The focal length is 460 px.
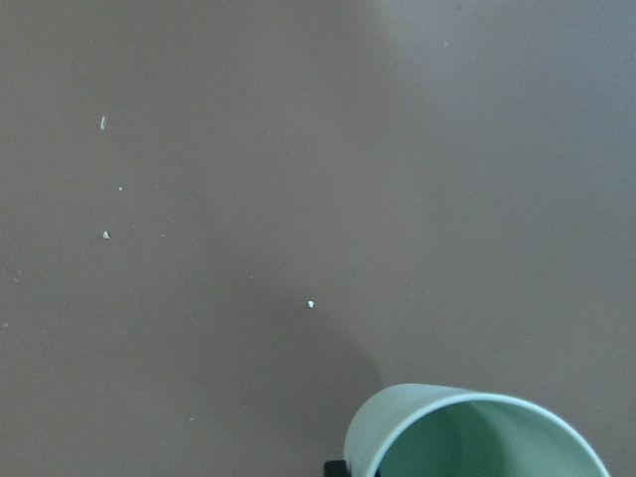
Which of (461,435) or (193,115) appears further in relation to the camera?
(193,115)

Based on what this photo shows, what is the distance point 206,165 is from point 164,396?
0.122m

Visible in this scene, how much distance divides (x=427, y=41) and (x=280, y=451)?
234 mm

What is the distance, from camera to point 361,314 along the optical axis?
9.59 inches

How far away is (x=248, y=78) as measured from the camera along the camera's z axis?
0.252 metres

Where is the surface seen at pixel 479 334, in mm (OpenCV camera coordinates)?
(85, 49, 245)

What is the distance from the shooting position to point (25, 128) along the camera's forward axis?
246 millimetres

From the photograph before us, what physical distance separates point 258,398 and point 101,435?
81mm

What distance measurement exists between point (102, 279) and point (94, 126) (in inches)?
3.23

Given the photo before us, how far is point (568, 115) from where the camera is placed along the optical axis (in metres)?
0.257

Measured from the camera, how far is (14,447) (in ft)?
0.763

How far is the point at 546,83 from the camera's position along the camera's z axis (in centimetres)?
25.8

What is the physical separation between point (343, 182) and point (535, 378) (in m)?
0.145

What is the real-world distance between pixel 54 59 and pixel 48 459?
0.210 m

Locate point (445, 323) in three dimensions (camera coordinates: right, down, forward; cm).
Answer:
(6.7, 4.4, 24.5)

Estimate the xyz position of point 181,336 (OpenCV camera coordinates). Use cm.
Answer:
(-7.1, 4.9, 24.0)

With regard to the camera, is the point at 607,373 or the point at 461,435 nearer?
the point at 461,435

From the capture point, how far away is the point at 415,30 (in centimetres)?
25.8

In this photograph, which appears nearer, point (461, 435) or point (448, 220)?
point (461, 435)

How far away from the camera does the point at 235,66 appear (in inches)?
9.95

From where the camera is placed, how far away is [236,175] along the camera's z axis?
0.813 feet
